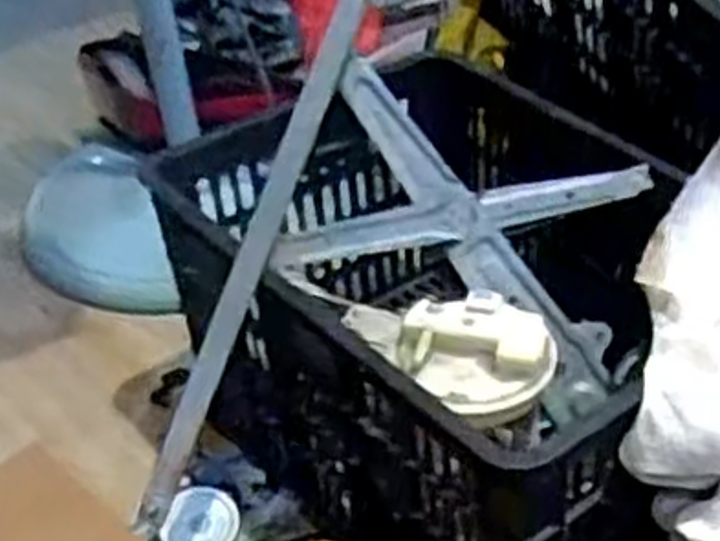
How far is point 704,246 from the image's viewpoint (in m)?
0.89

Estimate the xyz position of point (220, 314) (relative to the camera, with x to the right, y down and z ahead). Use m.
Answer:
(-0.112, 0.038, 1.011)

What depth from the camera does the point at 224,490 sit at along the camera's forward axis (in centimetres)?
105.3

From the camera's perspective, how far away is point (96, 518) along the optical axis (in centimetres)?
107.1

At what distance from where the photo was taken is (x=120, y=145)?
5.213 ft

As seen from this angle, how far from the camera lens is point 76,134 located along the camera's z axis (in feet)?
5.38

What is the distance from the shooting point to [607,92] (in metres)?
1.21

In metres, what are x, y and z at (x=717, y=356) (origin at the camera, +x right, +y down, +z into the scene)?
(0.255, 0.061, 0.786)

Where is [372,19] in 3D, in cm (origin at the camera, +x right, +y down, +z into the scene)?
(2.5, -32.9, 153.8)

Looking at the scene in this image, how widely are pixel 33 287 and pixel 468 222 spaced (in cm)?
64.3

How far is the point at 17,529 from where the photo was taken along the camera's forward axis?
1.06 meters

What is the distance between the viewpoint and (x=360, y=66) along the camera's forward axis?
883 mm

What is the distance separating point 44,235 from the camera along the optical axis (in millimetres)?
1438
